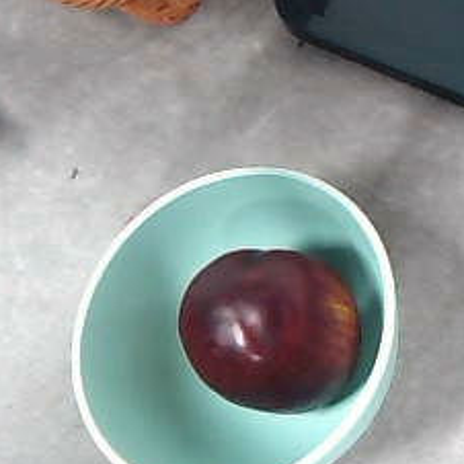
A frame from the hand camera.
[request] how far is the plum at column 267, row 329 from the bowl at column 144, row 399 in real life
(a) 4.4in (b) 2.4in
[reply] (b) 2.4in
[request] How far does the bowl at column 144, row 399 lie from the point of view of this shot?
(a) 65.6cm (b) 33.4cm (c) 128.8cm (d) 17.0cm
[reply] (b) 33.4cm
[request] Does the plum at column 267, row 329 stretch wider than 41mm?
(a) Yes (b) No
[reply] (a) Yes
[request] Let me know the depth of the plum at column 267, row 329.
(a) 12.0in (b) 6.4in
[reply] (a) 12.0in
